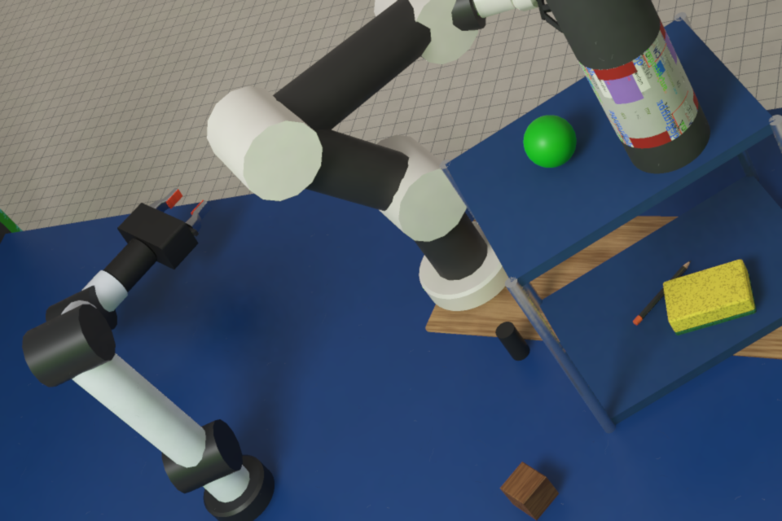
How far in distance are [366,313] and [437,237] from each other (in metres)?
0.230

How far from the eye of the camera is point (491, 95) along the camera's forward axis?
3250mm

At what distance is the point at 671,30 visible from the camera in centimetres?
157.4

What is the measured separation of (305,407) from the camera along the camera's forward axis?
189.6 cm

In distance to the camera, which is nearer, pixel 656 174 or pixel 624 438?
pixel 656 174

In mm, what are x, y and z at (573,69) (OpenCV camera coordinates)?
(413, -431, 3169)

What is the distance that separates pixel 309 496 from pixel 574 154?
1.910 ft

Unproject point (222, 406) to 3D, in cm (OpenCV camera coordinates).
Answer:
(-23.7, 20.6, 197.4)

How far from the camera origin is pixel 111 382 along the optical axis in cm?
160.3

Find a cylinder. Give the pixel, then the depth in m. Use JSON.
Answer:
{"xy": [512, 341], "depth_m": 1.741}

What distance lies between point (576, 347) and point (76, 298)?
2.453 feet

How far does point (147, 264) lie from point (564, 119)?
773 mm

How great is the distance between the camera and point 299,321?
6.591 feet

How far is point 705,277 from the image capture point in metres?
1.651

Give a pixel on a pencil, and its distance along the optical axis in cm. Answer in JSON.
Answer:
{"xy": [658, 296], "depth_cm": 169.7}

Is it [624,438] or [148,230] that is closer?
[624,438]

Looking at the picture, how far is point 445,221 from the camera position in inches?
69.47

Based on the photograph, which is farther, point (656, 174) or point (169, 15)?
point (169, 15)

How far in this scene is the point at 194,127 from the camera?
148.02 inches
